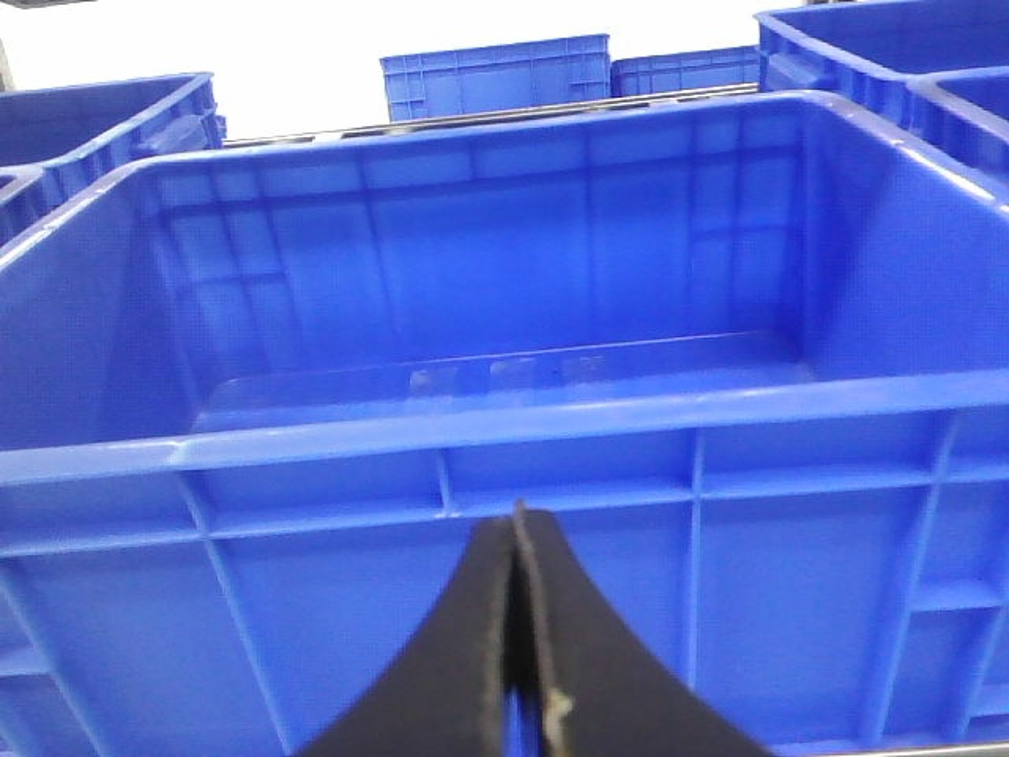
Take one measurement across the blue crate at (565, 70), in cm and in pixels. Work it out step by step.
Real size: about 39.0 cm
Edge pixels: (386, 89), (609, 65)
Apparent size = sqrt((609 - 386)^2 + (89 - 65)^2) = 224 px
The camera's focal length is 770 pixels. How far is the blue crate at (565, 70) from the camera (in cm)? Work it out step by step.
Distance from the camera = focal length * real size / apparent size = 770 * 39.0 / 224 = 134.1 cm
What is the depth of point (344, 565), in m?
0.223
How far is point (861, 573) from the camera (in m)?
0.227
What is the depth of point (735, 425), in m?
0.194
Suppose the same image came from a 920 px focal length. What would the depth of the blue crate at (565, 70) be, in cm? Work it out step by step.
Distance from the camera = focal length * real size / apparent size = 920 * 39.0 / 224 = 160.2 cm
